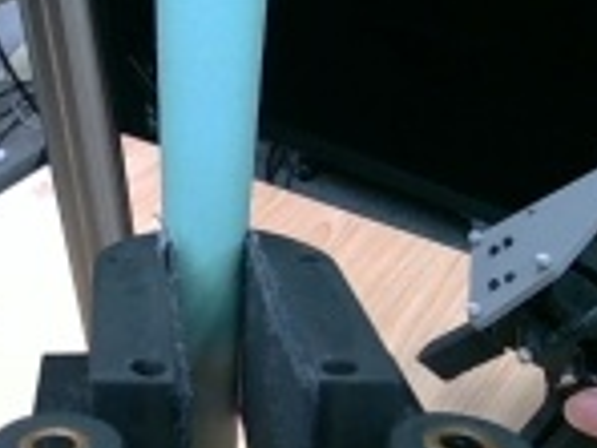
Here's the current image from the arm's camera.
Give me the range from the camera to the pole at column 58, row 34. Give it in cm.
18.7cm
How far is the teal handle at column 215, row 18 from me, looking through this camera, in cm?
8.5cm
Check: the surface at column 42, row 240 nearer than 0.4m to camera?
no
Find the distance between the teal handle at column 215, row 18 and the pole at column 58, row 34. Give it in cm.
11.4cm
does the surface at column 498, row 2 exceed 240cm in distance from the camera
no
